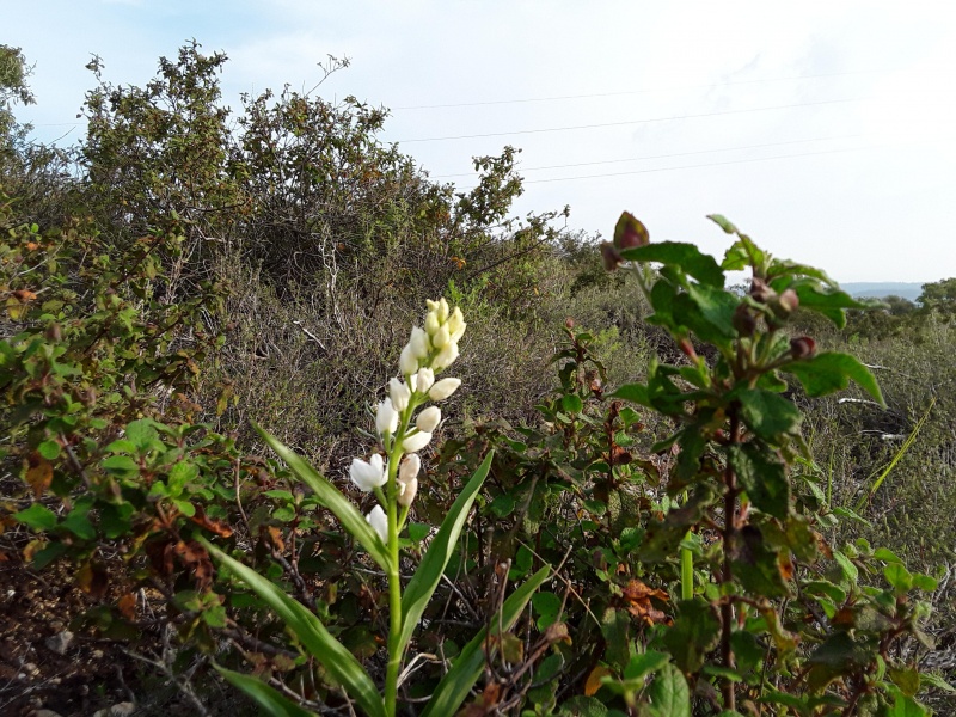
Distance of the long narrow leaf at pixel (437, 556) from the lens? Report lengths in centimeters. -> ~32.7 cm
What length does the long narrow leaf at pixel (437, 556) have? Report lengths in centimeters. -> ~8.7 cm
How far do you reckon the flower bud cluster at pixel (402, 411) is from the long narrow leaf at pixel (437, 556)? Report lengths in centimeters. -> ~6.0 cm
